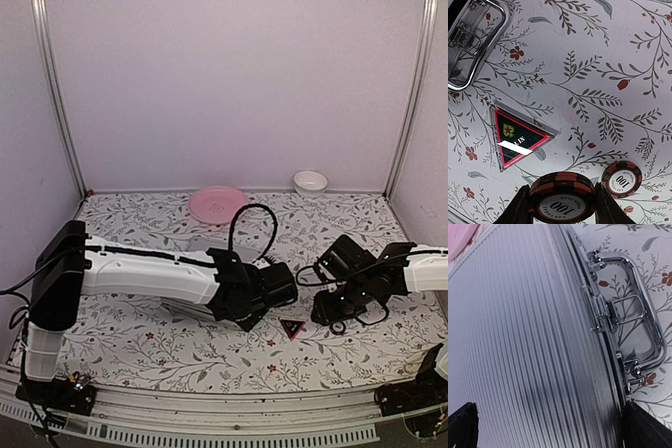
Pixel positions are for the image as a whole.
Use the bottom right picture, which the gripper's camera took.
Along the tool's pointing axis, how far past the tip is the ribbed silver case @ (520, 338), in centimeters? 3.6 cm
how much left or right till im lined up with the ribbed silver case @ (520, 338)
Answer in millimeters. 19 mm left
